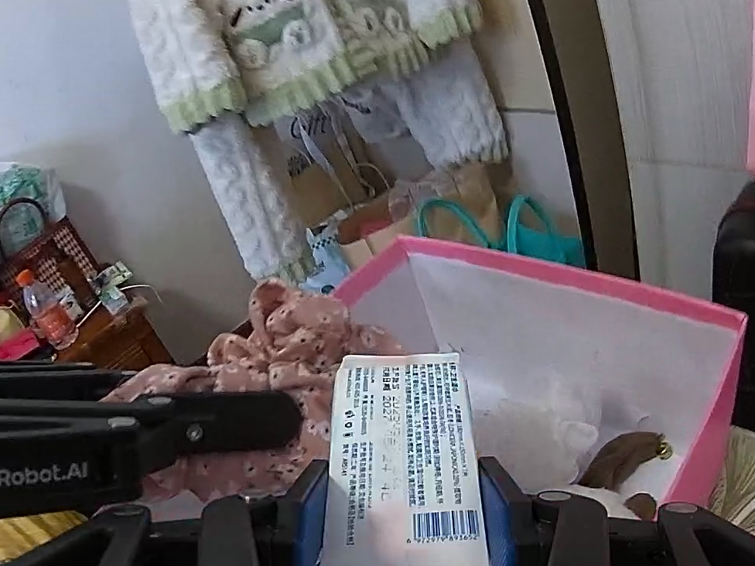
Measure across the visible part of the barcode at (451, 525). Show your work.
True span ~ 1.5 cm
Opposite edges: (413, 527), (480, 524)
Apparent span = sqrt((480 - 413)**2 + (527 - 524)**2) = 67 px
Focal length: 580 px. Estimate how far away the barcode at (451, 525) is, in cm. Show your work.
Distance = focal length * true span / apparent span = 580 * 1.5 / 67 = 13.0 cm
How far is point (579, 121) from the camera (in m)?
1.057
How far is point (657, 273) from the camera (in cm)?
98.2
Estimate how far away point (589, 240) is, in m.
0.781
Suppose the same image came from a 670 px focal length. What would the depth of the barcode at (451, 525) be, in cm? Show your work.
Distance = focal length * true span / apparent span = 670 * 1.5 / 67 = 15.0 cm
